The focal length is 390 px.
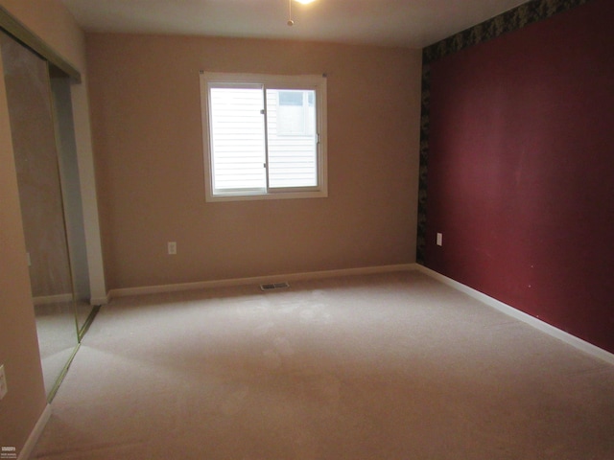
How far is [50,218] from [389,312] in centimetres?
253

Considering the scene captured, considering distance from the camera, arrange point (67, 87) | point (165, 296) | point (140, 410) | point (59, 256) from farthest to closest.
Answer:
point (165, 296)
point (67, 87)
point (59, 256)
point (140, 410)

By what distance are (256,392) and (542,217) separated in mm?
2334

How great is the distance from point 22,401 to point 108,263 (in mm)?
2041

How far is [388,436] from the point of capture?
180 centimetres

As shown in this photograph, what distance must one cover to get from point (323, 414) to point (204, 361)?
91 cm

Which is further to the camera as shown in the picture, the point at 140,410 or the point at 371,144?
the point at 371,144

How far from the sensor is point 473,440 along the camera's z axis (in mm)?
1771

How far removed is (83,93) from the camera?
321 centimetres

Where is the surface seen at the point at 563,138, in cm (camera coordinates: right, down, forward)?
(173, -62, 264)

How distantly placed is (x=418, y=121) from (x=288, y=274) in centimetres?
217

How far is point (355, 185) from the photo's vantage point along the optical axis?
4160mm

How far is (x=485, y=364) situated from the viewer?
2404 mm

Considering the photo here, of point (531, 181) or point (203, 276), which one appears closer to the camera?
point (531, 181)

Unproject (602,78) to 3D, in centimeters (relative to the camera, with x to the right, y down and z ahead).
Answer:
(180, -93, 238)

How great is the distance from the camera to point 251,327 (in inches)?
118

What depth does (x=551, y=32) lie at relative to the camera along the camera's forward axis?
2.69m

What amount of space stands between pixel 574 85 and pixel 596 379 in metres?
1.83

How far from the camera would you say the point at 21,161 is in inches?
80.2

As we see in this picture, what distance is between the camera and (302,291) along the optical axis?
3758 millimetres

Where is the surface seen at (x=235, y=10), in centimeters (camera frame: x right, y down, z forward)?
(-53, -164, 291)

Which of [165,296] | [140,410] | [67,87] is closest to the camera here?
[140,410]

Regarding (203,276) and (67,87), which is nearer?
(67,87)
